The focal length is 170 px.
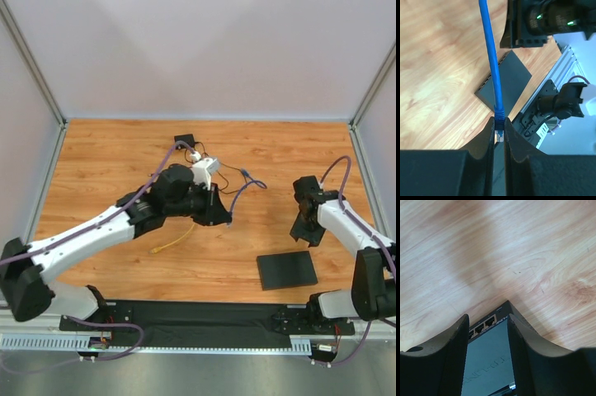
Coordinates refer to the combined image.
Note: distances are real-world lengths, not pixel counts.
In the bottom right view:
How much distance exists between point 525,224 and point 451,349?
0.119 metres

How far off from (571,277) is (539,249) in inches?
2.05

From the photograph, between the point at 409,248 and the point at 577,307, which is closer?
the point at 409,248

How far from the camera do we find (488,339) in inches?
7.01

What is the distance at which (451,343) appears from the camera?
8.3 centimetres

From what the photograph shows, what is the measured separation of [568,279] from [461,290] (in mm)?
114

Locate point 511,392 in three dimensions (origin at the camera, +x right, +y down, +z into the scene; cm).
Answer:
(2.3, 16.0, 28.4)

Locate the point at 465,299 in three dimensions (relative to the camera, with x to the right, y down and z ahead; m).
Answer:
(-0.034, 0.001, 0.176)

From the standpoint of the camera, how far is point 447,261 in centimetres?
15.1

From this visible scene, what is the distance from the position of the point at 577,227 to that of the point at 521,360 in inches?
5.18

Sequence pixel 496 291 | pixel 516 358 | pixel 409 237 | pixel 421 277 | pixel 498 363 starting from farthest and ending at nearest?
pixel 498 363, pixel 496 291, pixel 421 277, pixel 409 237, pixel 516 358

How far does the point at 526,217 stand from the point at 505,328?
0.350 ft

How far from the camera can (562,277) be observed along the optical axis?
17.9 centimetres

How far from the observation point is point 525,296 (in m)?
0.186

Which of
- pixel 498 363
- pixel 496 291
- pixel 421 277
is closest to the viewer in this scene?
pixel 421 277

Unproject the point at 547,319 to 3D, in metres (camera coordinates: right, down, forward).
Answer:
(0.061, 0.027, 0.211)

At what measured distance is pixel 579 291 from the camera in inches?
7.61

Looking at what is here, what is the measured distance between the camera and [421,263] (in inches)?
5.83

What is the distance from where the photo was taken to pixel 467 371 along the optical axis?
8.04 inches

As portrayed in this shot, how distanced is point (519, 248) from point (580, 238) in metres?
0.059

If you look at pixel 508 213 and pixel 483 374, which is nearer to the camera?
pixel 508 213

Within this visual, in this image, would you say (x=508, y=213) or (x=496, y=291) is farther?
(x=496, y=291)

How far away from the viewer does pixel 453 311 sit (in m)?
0.182
